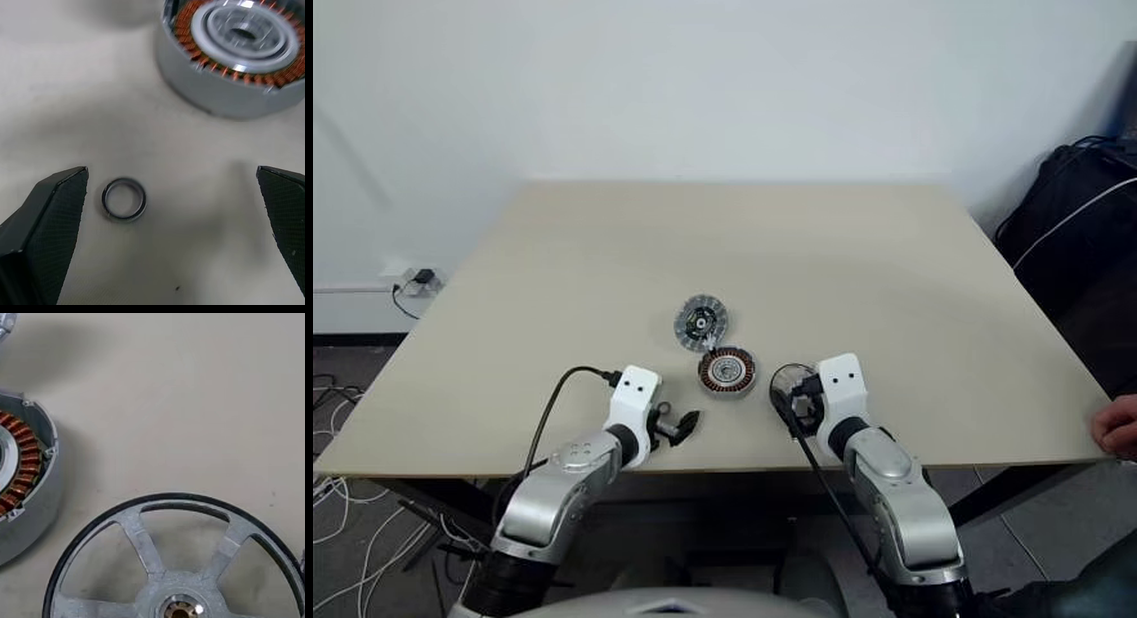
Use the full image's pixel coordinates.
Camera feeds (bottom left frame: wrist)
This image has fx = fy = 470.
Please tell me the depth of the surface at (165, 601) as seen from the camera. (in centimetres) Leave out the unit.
14.3
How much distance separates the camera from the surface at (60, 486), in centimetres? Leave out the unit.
19.3
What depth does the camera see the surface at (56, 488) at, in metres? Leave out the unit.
0.186
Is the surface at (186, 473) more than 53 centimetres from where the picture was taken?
no
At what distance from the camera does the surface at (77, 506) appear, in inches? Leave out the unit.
8.0
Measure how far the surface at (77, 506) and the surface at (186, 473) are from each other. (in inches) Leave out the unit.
2.0
